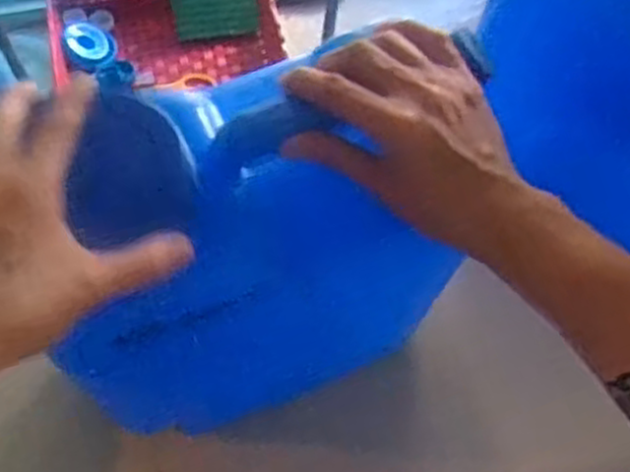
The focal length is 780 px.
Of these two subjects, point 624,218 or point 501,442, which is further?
point 501,442

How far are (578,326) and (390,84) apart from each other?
0.549ft

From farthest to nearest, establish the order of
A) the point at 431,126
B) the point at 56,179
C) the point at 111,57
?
the point at 111,57 > the point at 431,126 > the point at 56,179

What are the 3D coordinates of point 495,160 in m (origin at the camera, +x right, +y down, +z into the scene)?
(0.101, -0.042, 0.442)

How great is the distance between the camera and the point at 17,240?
1.163ft

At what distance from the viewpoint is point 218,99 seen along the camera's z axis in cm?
52.0

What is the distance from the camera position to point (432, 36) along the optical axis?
0.458 meters

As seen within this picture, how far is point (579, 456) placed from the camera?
29.43 inches

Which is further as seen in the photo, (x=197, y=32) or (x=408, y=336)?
(x=197, y=32)

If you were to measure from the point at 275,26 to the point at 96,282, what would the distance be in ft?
2.073

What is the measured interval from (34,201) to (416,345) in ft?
1.634

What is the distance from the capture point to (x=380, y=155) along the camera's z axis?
0.433 metres

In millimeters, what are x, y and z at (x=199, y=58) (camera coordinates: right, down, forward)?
(-141, -216, 952)

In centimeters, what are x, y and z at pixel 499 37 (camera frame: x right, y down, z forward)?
(15.7, -16.9, 67.8)

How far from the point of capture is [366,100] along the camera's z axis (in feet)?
1.394

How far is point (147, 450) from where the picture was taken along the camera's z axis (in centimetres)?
76.0

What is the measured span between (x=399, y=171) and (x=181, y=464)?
0.466 meters

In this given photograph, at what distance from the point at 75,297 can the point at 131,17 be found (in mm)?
688

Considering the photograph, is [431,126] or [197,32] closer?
[431,126]

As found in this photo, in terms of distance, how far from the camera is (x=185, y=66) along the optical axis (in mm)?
948

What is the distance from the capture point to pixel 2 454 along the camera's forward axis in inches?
28.55

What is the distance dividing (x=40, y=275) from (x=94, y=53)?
0.639m

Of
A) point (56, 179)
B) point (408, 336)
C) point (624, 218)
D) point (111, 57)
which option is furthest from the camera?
point (111, 57)
